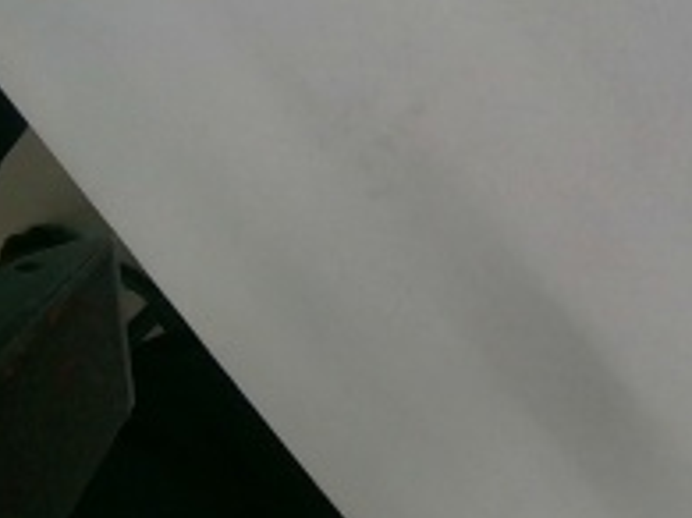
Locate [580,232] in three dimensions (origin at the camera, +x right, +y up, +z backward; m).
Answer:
(0.059, 0.007, -0.191)

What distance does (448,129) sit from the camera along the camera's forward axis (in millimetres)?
196

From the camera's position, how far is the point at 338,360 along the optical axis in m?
0.204

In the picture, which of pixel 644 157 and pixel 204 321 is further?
pixel 204 321

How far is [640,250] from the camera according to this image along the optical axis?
188 millimetres

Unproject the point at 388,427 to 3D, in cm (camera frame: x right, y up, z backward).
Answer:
(1.1, -4.4, -20.2)

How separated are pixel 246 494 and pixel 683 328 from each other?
0.678 ft

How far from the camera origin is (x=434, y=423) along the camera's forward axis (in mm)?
200

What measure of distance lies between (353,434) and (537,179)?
8.2 centimetres

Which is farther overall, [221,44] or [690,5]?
[221,44]

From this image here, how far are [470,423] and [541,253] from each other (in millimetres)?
47

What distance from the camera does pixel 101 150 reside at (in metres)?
0.215

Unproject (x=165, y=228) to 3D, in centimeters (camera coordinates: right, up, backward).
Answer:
(-4.8, 0.8, -21.2)

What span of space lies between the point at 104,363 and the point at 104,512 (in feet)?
0.858

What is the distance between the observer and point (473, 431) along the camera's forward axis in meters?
0.198

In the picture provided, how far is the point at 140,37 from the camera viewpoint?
0.212 m

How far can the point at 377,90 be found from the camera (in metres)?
0.199

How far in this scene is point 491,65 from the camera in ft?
0.635

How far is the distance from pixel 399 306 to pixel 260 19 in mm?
85

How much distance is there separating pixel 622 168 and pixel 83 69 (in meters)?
0.147
